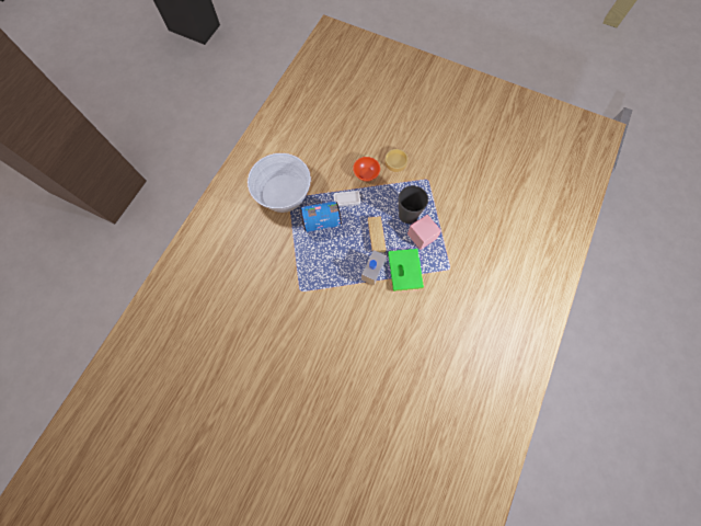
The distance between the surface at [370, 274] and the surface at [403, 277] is 10 cm.
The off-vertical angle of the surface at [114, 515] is 90°.
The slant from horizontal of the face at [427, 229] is 1°.
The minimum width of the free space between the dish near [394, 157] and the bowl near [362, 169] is 3 cm.
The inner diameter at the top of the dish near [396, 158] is 7 cm.
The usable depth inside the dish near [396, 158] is 2 cm.
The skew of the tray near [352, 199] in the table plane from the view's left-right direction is 6°.
